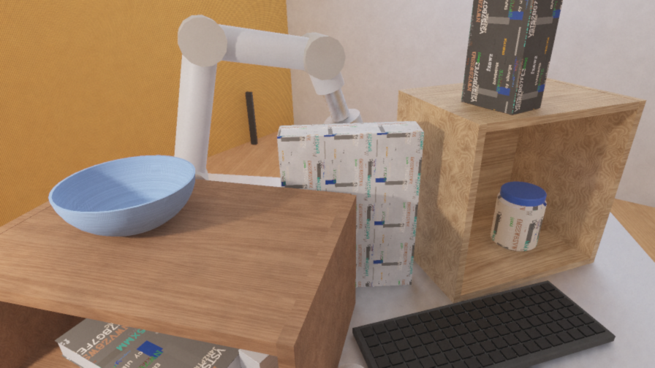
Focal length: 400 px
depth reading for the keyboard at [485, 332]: 0.587m
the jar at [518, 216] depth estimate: 0.732m
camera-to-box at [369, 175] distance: 0.613m
